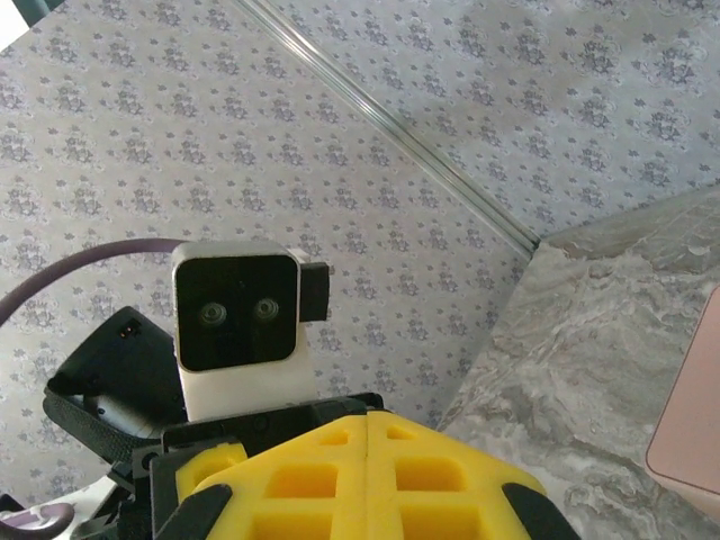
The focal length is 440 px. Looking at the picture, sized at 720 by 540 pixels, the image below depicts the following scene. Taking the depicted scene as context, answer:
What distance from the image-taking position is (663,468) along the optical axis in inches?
11.97

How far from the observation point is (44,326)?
65.0 cm

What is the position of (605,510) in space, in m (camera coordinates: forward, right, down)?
(0.409, 0.229, 0.227)

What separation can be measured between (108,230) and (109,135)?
161 mm

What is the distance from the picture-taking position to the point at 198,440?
126 mm

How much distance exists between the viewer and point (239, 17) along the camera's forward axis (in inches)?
32.14

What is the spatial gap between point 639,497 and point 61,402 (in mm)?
456

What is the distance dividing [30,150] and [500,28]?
0.723 m

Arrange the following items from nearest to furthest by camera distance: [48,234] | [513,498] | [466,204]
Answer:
[513,498]
[48,234]
[466,204]

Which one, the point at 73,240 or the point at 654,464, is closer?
the point at 654,464

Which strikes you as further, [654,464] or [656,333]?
[656,333]

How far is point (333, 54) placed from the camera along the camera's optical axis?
812 millimetres

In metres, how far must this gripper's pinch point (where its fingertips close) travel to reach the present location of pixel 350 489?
0.031

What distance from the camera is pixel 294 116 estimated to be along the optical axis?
82.2 centimetres

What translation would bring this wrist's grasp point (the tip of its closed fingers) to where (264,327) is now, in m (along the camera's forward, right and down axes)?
(0.041, -0.031, -0.018)

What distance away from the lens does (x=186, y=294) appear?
4.90 inches

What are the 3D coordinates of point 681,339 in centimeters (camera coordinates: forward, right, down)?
(46.3, 33.9, 7.4)

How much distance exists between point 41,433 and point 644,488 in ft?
2.491

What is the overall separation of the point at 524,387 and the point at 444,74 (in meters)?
0.490

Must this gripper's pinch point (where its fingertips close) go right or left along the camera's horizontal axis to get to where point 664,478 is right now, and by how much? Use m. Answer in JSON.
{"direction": "right", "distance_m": 0.208}

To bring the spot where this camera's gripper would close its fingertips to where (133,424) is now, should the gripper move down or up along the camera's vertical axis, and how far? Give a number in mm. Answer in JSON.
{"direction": "down", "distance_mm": 34}

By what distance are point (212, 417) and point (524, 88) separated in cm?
63.6

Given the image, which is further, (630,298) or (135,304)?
(135,304)

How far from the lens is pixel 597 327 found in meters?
0.577

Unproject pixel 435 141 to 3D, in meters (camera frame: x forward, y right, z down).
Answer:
(0.839, 0.141, -0.245)

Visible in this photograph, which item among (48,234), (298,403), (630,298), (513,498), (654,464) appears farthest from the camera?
(48,234)

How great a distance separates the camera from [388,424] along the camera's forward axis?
85 millimetres
